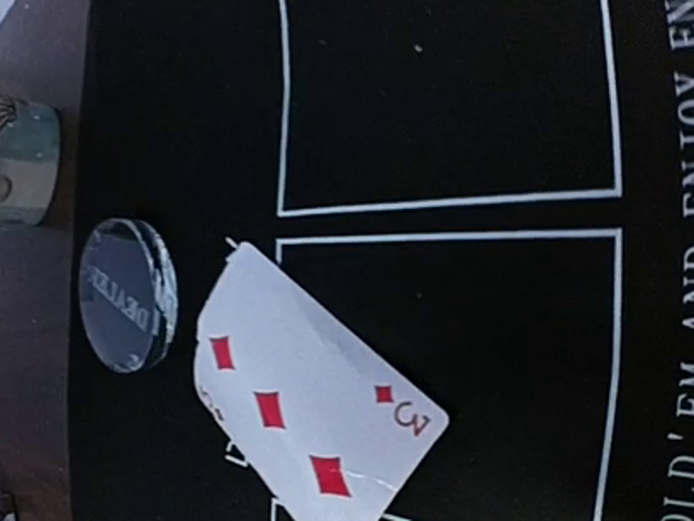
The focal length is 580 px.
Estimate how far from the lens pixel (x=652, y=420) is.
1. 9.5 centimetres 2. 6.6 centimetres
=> 1
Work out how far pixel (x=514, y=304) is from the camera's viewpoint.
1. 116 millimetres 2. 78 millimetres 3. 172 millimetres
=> 1
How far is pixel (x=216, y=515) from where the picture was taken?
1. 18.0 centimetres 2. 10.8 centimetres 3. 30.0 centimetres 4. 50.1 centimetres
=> 1
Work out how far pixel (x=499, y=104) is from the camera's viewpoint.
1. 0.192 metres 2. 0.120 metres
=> 2
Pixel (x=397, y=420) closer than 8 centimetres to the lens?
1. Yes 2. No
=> 2
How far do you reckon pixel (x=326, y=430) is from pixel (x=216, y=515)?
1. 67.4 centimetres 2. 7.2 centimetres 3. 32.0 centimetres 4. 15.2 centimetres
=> 2
